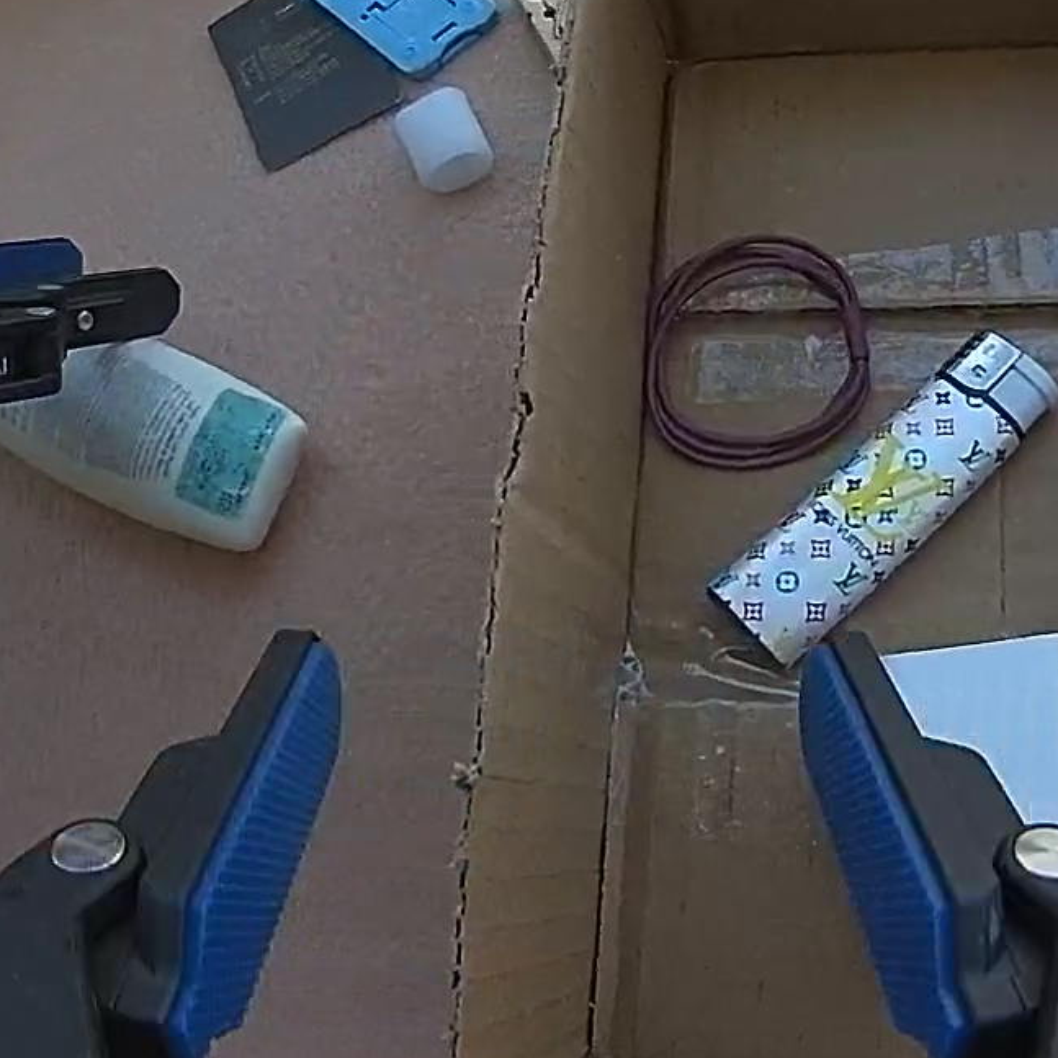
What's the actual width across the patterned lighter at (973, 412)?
About 2.2 cm
